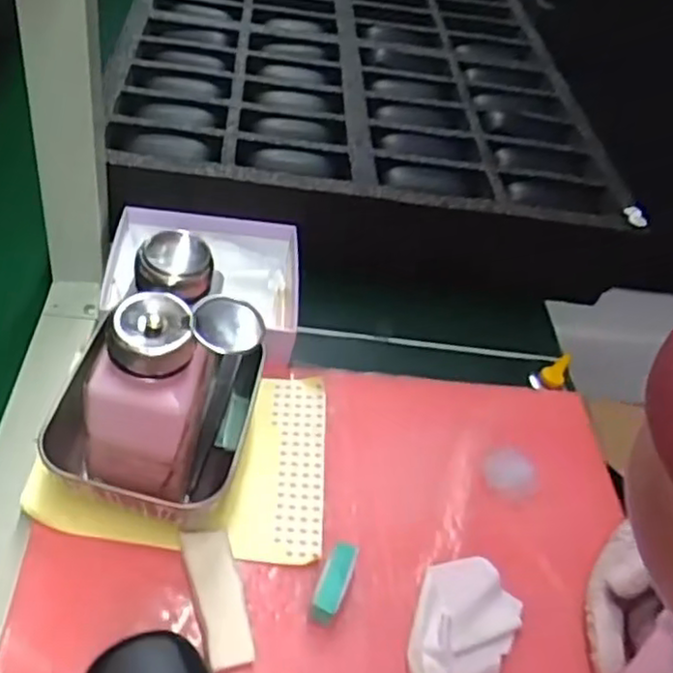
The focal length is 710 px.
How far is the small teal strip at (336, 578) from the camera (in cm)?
36.8
